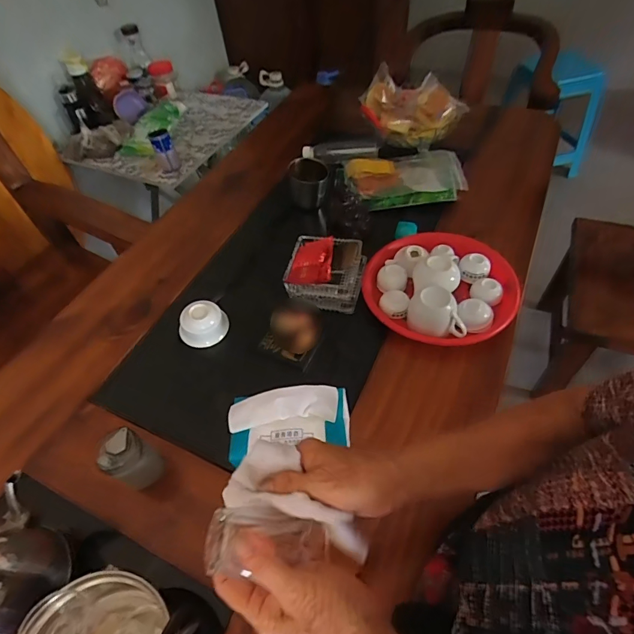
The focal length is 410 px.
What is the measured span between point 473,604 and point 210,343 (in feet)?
1.755

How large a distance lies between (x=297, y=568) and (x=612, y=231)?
4.624 ft

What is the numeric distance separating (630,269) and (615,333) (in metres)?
0.339

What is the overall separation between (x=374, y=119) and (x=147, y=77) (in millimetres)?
1133

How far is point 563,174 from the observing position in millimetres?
2033

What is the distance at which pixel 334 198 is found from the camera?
80.2 cm

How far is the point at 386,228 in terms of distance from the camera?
0.868 meters

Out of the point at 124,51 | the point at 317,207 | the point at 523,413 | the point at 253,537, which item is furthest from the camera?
the point at 124,51

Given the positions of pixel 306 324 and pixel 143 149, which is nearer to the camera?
pixel 306 324

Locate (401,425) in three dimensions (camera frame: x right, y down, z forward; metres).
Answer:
(0.130, 0.166, 0.631)

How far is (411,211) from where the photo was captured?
2.885 ft

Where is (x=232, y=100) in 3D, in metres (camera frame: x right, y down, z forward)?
(-0.311, -0.797, 1.518)

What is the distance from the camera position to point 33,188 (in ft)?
3.952

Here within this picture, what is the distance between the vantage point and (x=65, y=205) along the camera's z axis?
1085 millimetres

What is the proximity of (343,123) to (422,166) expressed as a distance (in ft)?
0.669

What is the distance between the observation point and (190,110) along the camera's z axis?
1525 mm

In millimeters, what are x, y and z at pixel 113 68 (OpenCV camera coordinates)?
(-762, -930, 1540)

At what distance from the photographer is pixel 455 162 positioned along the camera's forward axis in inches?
36.22

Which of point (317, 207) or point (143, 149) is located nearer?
point (317, 207)

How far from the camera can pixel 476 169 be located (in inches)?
36.69

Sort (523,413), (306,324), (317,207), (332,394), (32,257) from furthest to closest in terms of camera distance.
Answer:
1. (32,257)
2. (317,207)
3. (306,324)
4. (332,394)
5. (523,413)

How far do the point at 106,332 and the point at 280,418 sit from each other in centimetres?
39.4

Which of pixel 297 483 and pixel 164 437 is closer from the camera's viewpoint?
pixel 297 483
